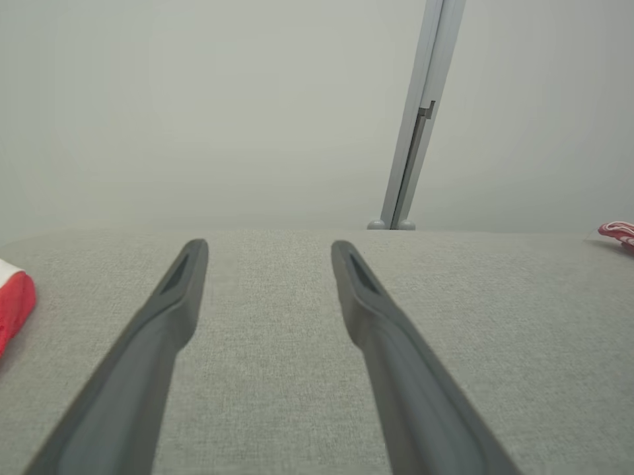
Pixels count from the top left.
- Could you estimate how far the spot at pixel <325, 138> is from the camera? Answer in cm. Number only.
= 65.8
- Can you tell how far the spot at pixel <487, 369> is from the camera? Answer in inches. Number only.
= 9.8
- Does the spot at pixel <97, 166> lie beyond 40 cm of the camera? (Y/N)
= Y
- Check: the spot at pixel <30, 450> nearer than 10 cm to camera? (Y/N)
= N
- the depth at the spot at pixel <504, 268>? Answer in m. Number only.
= 0.382
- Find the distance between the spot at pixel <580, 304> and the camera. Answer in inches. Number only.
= 13.1
